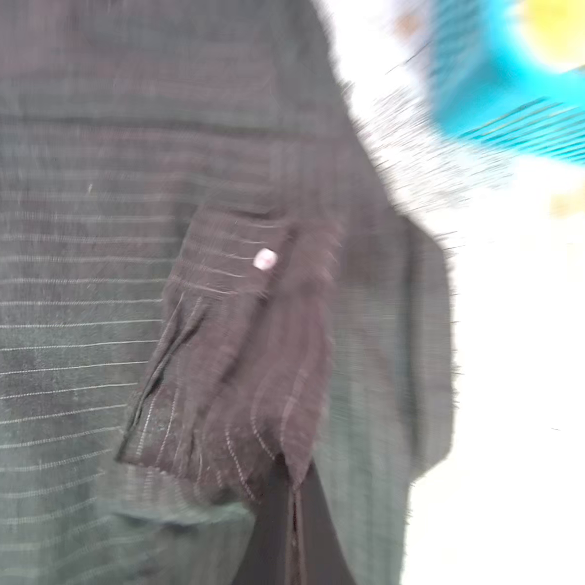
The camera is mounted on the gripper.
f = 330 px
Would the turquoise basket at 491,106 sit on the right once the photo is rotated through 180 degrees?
no
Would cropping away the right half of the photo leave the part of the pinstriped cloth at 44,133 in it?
yes
